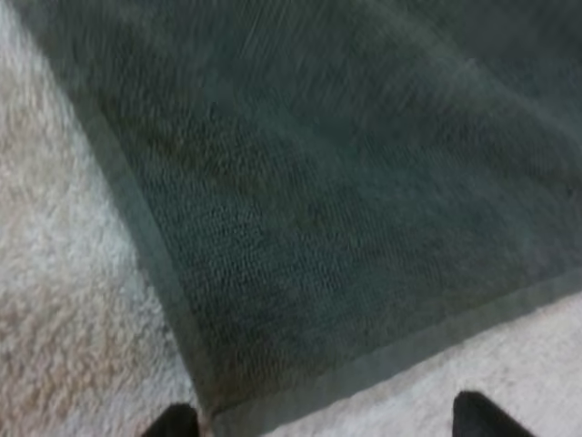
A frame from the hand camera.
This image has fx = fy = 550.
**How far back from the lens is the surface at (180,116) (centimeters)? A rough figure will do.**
17 centimeters

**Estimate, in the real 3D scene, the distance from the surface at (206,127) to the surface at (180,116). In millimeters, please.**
9 millimeters

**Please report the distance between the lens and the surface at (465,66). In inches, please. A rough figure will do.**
9 inches

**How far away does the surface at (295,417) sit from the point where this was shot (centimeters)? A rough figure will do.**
19 centimeters

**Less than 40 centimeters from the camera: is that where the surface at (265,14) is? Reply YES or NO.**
YES

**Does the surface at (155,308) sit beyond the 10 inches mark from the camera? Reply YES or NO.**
NO

